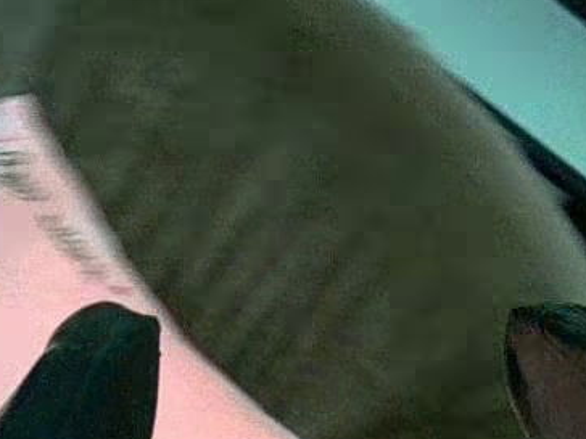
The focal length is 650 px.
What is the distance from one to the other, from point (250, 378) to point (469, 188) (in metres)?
0.216

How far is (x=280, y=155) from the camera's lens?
0.481m

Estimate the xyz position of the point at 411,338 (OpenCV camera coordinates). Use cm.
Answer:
(8.3, 8.5, 45.5)

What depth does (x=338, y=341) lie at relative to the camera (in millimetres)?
470

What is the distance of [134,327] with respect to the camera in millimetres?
85

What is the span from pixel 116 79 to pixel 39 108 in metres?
0.063

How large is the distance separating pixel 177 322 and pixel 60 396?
446 millimetres

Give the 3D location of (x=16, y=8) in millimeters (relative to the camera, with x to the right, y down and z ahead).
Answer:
(-195, -148, 469)

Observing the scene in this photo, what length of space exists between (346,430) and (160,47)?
30.9 centimetres

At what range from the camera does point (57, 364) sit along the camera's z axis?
0.245 ft

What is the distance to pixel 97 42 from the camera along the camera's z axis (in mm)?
479

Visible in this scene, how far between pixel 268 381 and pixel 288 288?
0.074m

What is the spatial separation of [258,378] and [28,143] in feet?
0.807

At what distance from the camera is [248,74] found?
482 mm

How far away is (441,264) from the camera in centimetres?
45.9

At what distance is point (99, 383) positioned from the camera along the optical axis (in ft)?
0.232

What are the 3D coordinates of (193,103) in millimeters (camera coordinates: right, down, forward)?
(-73, -84, 483)

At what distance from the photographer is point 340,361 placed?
470 mm
